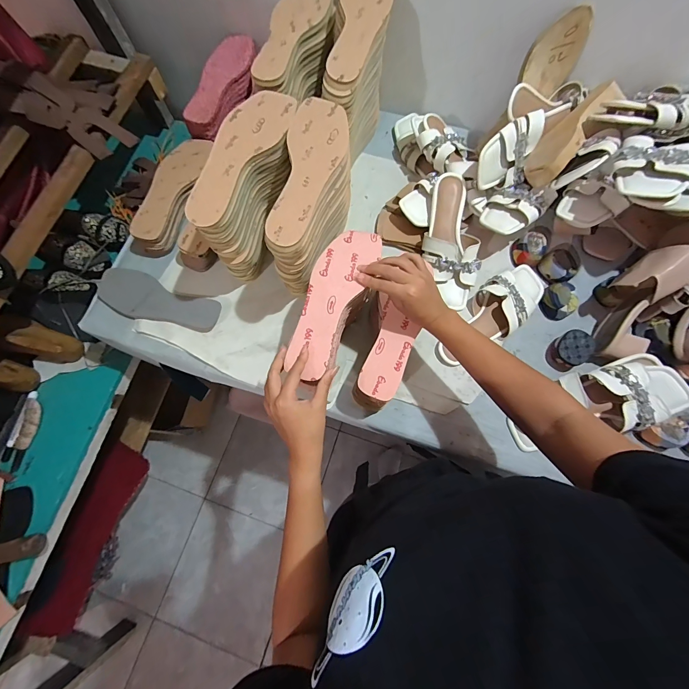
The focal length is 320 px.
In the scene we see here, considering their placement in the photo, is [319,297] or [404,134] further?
[404,134]

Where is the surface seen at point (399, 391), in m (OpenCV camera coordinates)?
(0.095, 0.081, 0.548)

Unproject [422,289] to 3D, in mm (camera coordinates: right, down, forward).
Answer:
(104, -73, 422)

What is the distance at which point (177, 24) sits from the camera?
0.677 metres

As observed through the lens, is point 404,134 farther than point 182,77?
No

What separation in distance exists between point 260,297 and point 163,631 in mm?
1276

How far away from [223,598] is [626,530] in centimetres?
138.4

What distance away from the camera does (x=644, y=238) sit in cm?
56.2

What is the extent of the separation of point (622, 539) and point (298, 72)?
2.324 feet

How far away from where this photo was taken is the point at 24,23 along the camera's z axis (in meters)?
0.732

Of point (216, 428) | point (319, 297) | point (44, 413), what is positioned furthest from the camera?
point (216, 428)

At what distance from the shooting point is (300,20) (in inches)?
19.99

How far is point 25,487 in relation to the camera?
0.654m

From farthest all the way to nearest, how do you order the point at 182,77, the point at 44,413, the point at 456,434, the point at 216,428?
the point at 216,428, the point at 182,77, the point at 44,413, the point at 456,434

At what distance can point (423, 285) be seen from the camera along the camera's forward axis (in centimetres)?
42.4

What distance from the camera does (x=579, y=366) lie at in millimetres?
559

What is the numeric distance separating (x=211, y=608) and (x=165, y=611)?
154 millimetres

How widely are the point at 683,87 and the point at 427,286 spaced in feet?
1.846

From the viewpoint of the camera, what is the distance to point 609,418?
0.490 meters

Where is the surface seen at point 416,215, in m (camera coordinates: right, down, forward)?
(0.136, -0.245, 0.604)

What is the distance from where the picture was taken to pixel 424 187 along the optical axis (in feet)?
1.994

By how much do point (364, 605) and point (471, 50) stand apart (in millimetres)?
822

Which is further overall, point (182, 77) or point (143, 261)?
point (182, 77)
